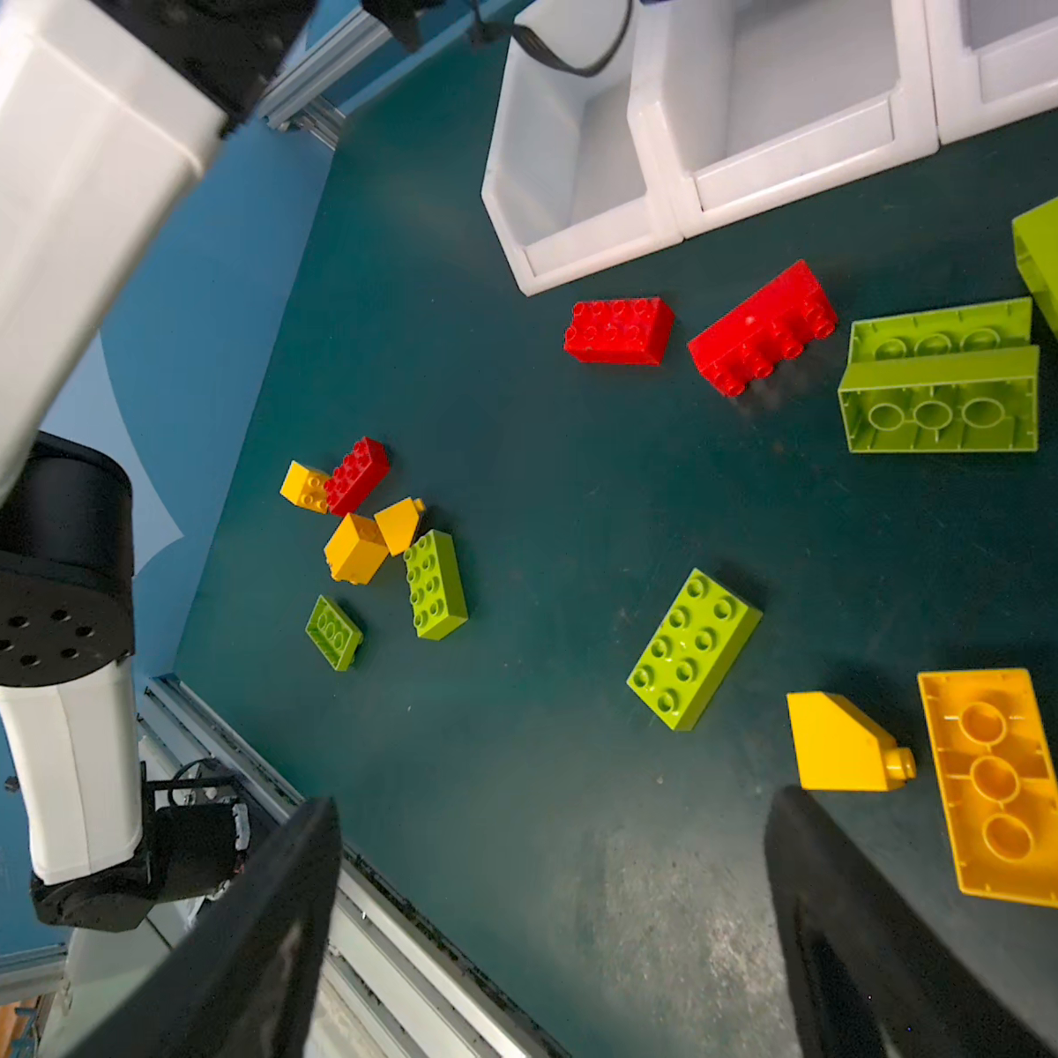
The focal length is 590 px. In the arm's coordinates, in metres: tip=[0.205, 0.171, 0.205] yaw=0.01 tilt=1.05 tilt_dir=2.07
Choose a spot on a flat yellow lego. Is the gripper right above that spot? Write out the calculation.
Flat yellow lego: pixel (1000, 788)
Going straight down, the gripper lands at: (859, 812)
Error right in the image ~ 0.048 m
Error up in the image ~ 0.009 m
Image right, in the arm's axes = (cos(yaw), sin(yaw)) = (cos(0.01), sin(0.01)) = (1.000, 0.010)
Image up, in the arm's axes = (-sin(yaw), cos(yaw)) = (-0.010, 1.000)
Move = error right * image right + error up * image up = 0.048 * (1.000, 0.010) + 0.009 * (-0.010, 1.000) = (0.048, 0.009) m
New position = tip + move = (0.205, 0.171) + (0.048, 0.009) = (0.253, 0.180) m
Length of the move = sqrt(0.048**2 + 0.009**2) = 0.049 m
Lined up (within 0.02 m)? 0.049 >= 0.02, so no
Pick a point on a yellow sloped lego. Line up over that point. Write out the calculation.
Yellow sloped lego: pixel (839, 743)
Going straight down, the gripper lands at: (859, 812)
Error right in the image ~ 0.005 m, after correcting for the viewing angle (in raw pixels, the point is left of the landing spot)
Error up in the image ~ 0.022 m
Image right, in the arm's axes = (cos(yaw), sin(yaw)) = (cos(0.01), sin(0.01)) = (1.000, 0.010)
Image up, in the arm's axes = (-sin(yaw), cos(yaw)) = (-0.010, 1.000)
Move = error right * image right + error up * image up = 0.005 * (1.000, 0.010) + 0.022 * (-0.010, 1.000) = (0.005, 0.022) m
New position = tip + move = (0.205, 0.171) + (0.005, 0.022) = (0.210, 0.193) m
Length of the move = sqrt(0.005**2 + 0.022**2) = 0.023 m
Lined up before moving (within 0.02 m)? 0.023 >= 0.02, so no
